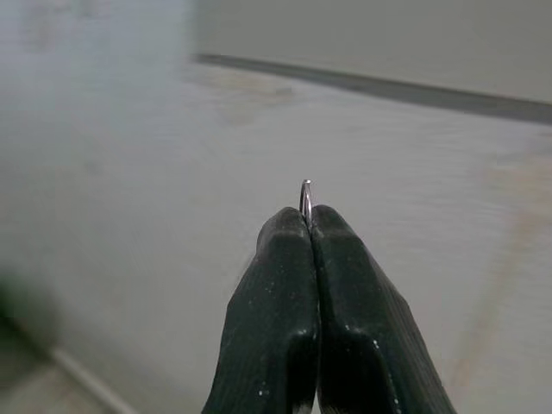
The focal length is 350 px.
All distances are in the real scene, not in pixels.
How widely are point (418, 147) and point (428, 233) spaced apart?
66 mm

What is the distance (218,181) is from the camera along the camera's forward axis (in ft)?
1.187

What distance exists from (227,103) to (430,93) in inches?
6.84

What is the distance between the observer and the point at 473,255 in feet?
0.836

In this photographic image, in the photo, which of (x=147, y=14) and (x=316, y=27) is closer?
(x=316, y=27)

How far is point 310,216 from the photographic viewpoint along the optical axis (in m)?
0.090

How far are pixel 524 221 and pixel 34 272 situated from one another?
0.940 meters

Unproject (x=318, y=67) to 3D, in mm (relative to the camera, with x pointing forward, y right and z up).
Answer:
(265, 33, 102)

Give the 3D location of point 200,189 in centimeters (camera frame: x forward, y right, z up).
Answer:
(38.0, -8.1, 1.4)

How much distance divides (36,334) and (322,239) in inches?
43.03

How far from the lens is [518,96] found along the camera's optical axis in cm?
20.9

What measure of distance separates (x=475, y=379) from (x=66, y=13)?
0.553m

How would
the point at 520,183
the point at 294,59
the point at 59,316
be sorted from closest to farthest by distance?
1. the point at 520,183
2. the point at 294,59
3. the point at 59,316

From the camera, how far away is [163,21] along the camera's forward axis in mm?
328

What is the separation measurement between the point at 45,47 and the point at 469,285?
21.41 inches

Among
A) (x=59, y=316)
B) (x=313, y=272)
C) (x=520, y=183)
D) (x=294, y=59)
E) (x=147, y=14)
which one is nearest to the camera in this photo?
(x=313, y=272)

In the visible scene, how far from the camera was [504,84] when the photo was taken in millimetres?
211

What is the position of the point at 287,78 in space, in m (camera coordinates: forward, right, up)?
(0.283, 0.010, 0.100)

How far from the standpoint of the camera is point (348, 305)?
6.0 centimetres

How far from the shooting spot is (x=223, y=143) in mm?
341

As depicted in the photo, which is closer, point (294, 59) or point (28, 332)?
point (294, 59)

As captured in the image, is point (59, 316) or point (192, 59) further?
point (59, 316)

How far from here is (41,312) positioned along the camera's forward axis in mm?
850
